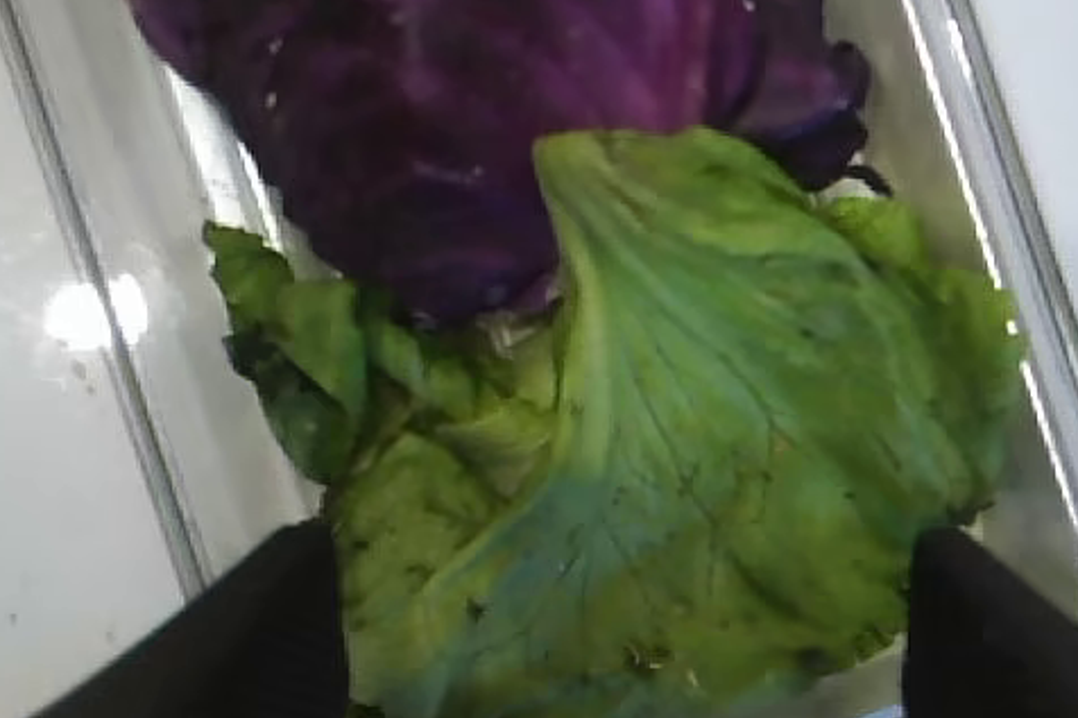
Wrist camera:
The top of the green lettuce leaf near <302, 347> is 0.027 metres above the work surface.
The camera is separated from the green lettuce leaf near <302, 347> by 0.184 metres.
